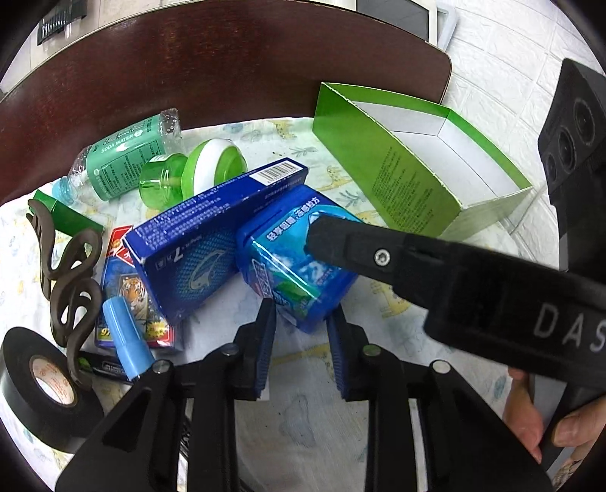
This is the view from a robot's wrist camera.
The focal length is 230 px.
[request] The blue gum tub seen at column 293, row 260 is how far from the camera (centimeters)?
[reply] It's 10.0 centimeters away.
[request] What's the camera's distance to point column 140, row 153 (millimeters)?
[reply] Its depth is about 143 millimeters.
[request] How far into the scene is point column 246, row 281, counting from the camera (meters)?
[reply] It's 0.134 meters away.
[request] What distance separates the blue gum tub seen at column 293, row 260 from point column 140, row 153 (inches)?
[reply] Straight line: 6.2 inches.
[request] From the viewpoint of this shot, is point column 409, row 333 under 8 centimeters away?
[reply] no
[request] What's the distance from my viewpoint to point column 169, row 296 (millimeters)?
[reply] I'd estimate 90 millimeters.
